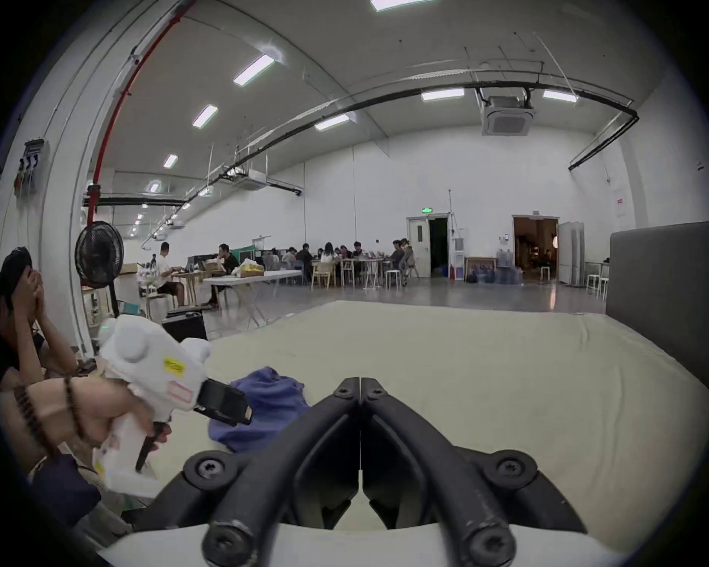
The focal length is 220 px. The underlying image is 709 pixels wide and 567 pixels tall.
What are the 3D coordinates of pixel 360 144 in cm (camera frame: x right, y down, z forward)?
(21.6, -543.2, 738.7)

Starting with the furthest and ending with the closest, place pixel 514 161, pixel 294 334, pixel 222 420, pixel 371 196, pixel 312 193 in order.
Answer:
pixel 312 193
pixel 371 196
pixel 514 161
pixel 294 334
pixel 222 420

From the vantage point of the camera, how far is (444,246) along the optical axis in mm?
6762

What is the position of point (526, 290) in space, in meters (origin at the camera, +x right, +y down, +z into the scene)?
(4.272, 0.164, 4.289)

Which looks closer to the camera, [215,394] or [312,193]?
[215,394]

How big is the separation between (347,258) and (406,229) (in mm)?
2447

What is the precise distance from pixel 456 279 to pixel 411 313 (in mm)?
5809

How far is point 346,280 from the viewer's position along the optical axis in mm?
6181

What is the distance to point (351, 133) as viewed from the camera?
658.5 centimetres

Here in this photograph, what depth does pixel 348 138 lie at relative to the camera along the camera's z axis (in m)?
6.866

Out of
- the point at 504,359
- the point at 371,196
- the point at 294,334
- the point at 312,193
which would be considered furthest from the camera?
the point at 312,193

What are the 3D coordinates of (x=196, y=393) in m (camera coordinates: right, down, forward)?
(-0.232, 0.160, 0.236)

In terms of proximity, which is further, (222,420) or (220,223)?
(220,223)

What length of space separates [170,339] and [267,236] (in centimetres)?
1042.5

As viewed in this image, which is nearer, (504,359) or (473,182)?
(504,359)

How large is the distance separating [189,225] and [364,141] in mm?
8870

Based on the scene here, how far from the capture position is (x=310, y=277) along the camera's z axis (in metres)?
6.478

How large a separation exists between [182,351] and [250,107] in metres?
6.686

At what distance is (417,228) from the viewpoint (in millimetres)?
6898

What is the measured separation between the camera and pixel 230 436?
282 mm

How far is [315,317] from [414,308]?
0.606m

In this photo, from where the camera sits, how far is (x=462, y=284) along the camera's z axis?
218.55 inches

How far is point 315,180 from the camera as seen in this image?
8540 mm
